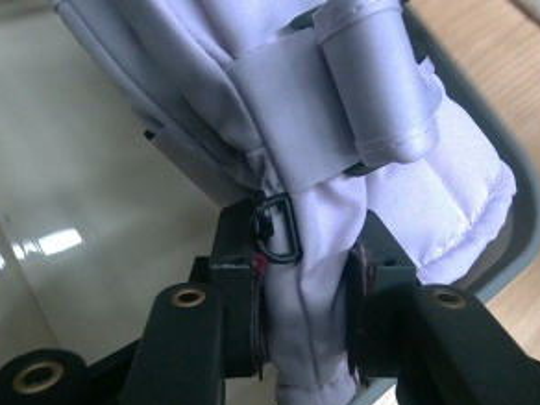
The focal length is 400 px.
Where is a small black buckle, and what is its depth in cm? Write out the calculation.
Position in the image: (280, 202)
Edges: (267, 198), (281, 263)
Apparent span = sqrt((281 - 267)**2 + (263 - 198)**2) = 66 px
Actual span ~ 1.4 cm
Distance from the camera = focal length * actual span / apparent span = 400 * 1.4 / 66 = 8.5 cm
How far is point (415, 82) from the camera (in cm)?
7.3
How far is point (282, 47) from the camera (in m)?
0.079
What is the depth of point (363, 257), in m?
0.081
